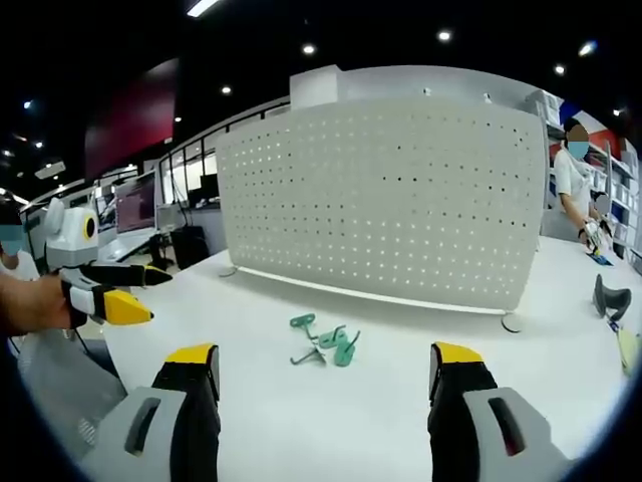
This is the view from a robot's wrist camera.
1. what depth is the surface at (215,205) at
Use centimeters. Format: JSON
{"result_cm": 231.3}
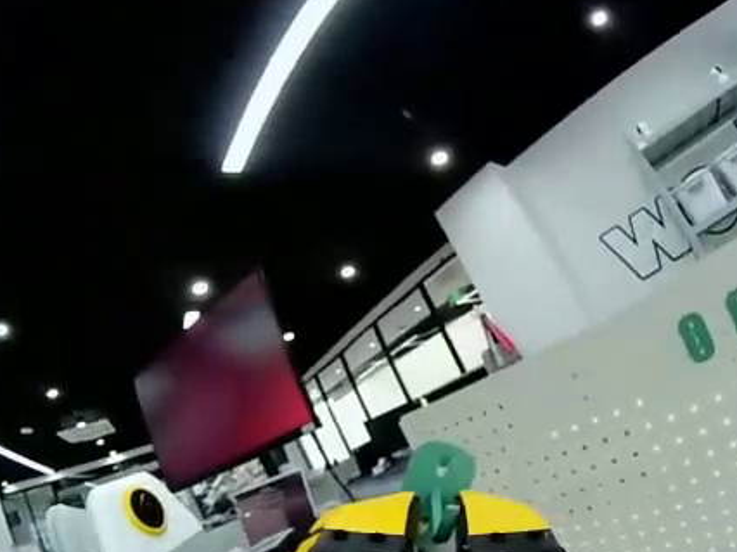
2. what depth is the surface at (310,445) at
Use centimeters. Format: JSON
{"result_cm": 656.3}
